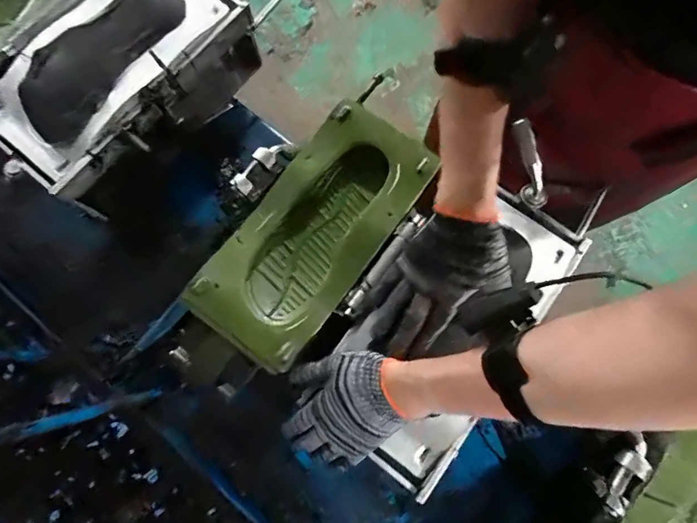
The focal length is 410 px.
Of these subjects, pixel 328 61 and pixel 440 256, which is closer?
pixel 440 256

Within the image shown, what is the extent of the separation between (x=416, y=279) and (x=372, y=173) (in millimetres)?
175

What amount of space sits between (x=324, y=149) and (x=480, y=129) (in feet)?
0.725

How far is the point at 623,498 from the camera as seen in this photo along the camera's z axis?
464mm

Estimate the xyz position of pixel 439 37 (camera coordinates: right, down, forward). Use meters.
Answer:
(0.345, -0.847, 1.546)

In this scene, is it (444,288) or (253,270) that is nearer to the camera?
(444,288)

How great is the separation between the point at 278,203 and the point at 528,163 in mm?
338

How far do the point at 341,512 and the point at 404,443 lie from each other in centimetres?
22.2

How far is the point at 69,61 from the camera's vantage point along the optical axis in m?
0.587

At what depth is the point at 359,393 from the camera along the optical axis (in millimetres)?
458

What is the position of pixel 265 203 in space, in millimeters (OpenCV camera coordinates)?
(-111, -78, 557)

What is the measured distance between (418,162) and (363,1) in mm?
1405

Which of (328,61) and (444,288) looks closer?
(444,288)

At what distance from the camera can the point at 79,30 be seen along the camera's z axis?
595 mm

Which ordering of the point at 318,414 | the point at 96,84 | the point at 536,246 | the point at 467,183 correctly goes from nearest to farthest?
the point at 467,183, the point at 318,414, the point at 536,246, the point at 96,84

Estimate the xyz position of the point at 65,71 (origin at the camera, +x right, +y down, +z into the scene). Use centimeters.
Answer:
(-39.9, -26.9, 59.0)

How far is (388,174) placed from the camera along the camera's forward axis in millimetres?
558

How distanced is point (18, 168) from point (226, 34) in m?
0.354

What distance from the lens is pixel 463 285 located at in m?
0.451

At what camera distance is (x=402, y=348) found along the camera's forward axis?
485 mm

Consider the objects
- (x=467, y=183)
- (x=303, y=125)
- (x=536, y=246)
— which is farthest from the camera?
(x=303, y=125)

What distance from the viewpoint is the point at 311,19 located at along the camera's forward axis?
1.585 m

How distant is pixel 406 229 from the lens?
534 mm
